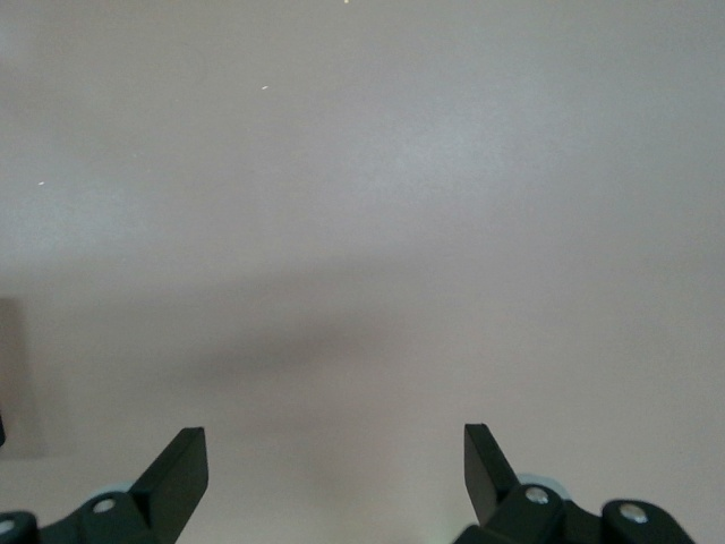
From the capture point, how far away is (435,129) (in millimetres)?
577

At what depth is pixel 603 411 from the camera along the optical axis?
63.0 centimetres

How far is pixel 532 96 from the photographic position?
56.6 centimetres

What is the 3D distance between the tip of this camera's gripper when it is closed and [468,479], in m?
0.050

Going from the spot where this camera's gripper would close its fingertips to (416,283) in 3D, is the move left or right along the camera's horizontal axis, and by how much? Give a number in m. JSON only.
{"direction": "right", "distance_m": 0.082}

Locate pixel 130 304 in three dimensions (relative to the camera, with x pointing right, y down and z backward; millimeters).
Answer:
(-341, 44, -633)

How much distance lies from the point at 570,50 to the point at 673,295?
357mm

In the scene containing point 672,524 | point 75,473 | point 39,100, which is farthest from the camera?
point 75,473

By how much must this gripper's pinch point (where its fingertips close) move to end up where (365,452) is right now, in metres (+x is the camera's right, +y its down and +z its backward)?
(0.011, 0.209, -0.492)

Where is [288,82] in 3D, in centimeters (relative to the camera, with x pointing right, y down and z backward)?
(-10.2, -25.2, -57.5)

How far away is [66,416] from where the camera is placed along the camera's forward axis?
666mm

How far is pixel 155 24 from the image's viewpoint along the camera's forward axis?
0.570m

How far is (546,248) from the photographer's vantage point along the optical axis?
59.6 cm

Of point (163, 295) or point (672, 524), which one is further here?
point (163, 295)

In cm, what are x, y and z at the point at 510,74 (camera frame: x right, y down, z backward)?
(18.7, -25.8, -56.2)

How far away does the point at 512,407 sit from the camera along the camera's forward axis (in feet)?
2.082

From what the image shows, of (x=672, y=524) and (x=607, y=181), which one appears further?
(x=607, y=181)

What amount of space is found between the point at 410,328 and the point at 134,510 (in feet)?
1.749

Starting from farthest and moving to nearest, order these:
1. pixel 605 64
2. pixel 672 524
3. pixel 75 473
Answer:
pixel 75 473 > pixel 605 64 > pixel 672 524

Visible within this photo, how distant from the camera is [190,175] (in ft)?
1.969

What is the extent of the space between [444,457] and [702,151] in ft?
1.796

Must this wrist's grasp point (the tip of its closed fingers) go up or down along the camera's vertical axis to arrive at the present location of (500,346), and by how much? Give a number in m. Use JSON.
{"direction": "down", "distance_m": 0.043}

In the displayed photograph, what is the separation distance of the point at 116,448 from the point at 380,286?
0.481m

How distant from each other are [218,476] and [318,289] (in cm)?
33.7

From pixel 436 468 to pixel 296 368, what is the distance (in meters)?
0.259

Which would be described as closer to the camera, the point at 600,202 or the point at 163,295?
the point at 600,202

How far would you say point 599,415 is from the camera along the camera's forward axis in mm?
631
